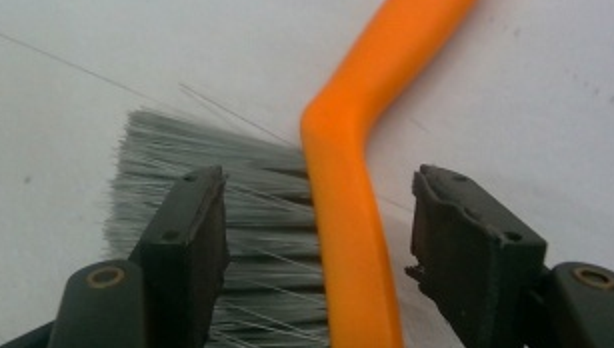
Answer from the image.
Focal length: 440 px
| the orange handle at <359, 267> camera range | 9.2 cm |
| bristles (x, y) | <259, 237> |
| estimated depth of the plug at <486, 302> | No plug visible |
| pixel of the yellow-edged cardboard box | Can't see any yellow-edged cardboard box |
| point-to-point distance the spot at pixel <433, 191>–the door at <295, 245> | Not visible |
